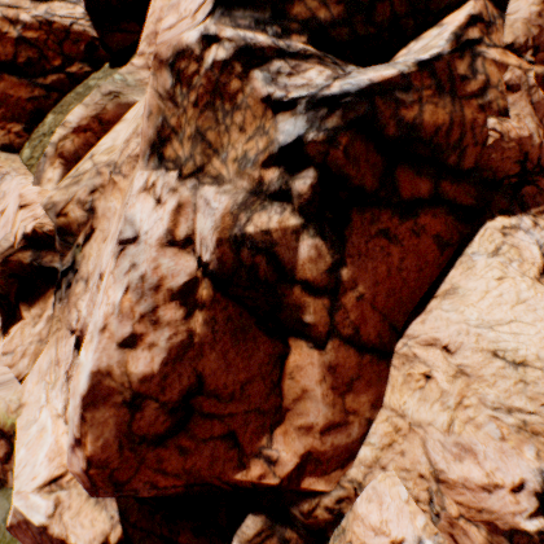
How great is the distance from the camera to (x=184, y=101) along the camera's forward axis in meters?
8.79

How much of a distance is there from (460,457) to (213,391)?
4625 mm

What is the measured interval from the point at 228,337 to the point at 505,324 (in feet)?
16.4

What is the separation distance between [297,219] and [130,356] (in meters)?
4.17

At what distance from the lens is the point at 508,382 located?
6.44 metres

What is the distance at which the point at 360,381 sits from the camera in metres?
8.19

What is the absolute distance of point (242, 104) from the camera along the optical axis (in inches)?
319

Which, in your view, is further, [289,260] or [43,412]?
[43,412]

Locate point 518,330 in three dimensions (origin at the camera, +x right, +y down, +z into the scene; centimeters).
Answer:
(400, 94, 674)

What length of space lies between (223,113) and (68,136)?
509 inches

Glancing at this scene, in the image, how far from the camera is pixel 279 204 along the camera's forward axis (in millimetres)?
7916

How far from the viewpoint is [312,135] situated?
755 centimetres

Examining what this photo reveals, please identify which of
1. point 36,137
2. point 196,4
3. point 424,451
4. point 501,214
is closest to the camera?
point 424,451

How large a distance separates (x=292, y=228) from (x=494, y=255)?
3866mm

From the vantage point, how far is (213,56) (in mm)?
8295

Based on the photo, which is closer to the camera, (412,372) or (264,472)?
(412,372)

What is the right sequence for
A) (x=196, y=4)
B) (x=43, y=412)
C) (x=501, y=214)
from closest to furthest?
(x=501, y=214)
(x=196, y=4)
(x=43, y=412)

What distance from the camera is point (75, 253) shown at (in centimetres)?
1552

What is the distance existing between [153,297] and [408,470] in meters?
5.73

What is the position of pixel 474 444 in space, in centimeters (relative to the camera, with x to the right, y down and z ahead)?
(312, 263, 650)

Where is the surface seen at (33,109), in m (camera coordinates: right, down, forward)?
(-14.20, -9.72, 24.29)

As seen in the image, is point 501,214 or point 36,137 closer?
point 501,214

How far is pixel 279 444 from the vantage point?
873cm
